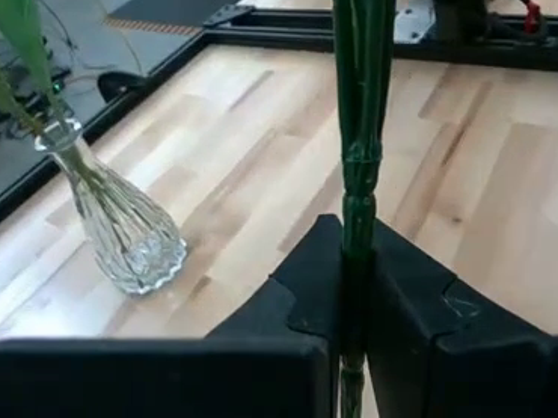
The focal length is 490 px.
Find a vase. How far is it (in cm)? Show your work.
Location: (134, 237)
Endpoints: (36, 140), (169, 278)
Size in pixels = √((169 − 36)² + (278 − 140)²) = 192 px
True size ≈ 14.8 cm
Depth = focal length × true size / size in pixels = 490 × 14.8 / 192 = 37.8 cm
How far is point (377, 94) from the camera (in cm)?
8.2
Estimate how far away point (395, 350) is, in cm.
7.2
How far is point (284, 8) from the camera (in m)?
0.740
